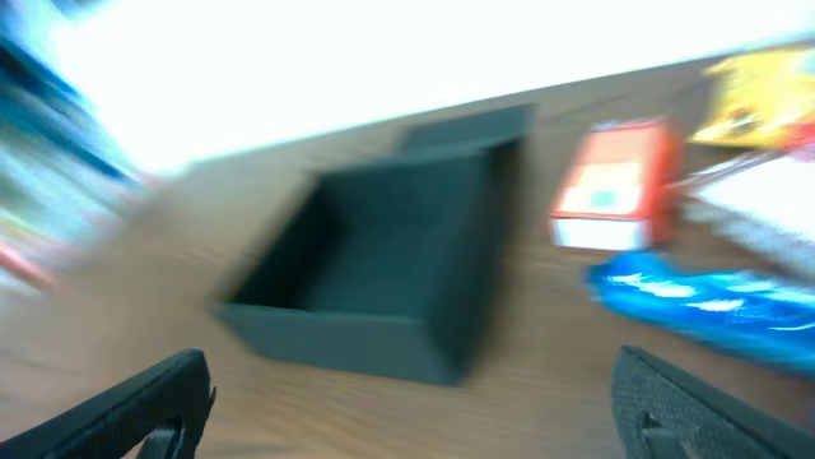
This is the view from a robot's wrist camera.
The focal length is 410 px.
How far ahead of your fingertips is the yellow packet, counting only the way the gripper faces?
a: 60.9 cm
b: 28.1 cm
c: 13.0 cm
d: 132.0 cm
b: 28.1 cm
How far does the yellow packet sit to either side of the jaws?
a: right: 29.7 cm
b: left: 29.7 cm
a: right: 29.7 cm
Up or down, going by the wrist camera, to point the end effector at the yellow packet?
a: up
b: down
a: up
